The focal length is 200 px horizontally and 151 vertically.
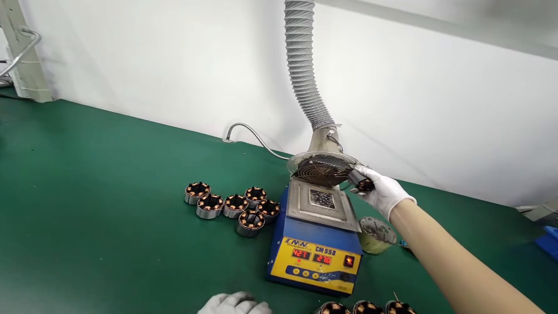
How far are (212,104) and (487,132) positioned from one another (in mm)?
966

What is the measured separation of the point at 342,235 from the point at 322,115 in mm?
396

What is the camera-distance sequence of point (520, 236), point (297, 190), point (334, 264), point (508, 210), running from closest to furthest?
point (334, 264) < point (297, 190) < point (520, 236) < point (508, 210)

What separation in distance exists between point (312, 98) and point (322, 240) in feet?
1.462

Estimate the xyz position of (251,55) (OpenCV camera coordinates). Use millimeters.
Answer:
(-89, -428, 587)

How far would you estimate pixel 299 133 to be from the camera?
751 mm

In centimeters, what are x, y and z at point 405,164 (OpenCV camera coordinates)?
(49.6, 3.3, 79.0)

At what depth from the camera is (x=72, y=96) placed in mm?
771

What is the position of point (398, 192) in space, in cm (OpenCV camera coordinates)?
(18.9, 7.3, 32.5)

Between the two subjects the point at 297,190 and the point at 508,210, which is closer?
the point at 297,190

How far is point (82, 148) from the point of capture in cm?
62.2

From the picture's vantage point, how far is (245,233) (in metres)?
0.414

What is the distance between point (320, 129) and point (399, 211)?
1.093 ft

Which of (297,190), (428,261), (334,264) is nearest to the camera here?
(428,261)

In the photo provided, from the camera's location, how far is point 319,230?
1.217ft

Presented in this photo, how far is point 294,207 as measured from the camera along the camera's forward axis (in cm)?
39.3

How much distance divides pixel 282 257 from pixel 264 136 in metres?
0.556

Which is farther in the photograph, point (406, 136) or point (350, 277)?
point (406, 136)

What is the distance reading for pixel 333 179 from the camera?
0.489m

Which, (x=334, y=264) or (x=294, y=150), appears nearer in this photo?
(x=334, y=264)

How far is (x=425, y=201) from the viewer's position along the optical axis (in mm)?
981

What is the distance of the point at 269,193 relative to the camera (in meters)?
0.554

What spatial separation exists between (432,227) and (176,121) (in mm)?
877
